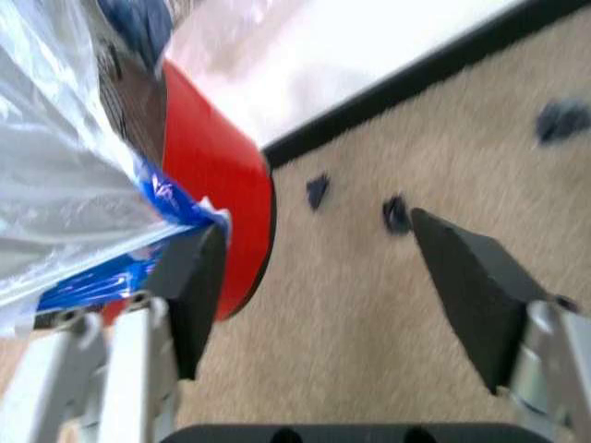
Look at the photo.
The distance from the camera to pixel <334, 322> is 44 cm.
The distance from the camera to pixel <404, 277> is 41 cm.
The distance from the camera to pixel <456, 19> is 44 cm.
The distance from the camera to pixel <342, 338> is 42 cm.
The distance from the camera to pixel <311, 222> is 54 cm.
